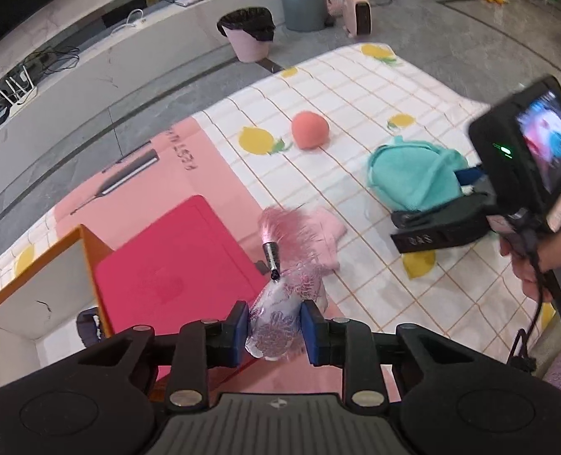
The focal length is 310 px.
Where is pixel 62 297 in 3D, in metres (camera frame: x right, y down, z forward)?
(-0.257, 0.080, 0.295)

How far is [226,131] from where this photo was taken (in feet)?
1.405

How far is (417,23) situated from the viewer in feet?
4.688

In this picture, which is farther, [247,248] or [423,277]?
[247,248]

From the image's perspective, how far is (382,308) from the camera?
0.893ft

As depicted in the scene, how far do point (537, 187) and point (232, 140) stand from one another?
1.215 ft

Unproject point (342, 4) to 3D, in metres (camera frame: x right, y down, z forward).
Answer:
(0.357, -1.286, 1.433)

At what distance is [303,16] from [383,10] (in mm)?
624

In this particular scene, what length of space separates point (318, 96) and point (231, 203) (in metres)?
0.225

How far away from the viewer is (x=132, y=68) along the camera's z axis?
1289mm

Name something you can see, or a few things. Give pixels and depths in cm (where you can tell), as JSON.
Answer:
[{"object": "red box lid", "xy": [176, 269], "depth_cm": 19.8}, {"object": "pink glittery pouch", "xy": [276, 321], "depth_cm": 12.8}, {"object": "pink tassel", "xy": [283, 227]}, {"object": "open orange box", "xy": [28, 302], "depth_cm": 26.8}]

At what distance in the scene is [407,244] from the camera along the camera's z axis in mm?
233

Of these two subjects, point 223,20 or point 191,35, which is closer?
point 223,20

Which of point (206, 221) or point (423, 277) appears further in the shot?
point (423, 277)

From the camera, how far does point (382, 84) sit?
0.446 metres

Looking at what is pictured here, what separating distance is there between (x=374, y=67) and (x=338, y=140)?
0.665 feet

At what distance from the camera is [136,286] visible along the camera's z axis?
198mm

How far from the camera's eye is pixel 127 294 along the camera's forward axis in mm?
196
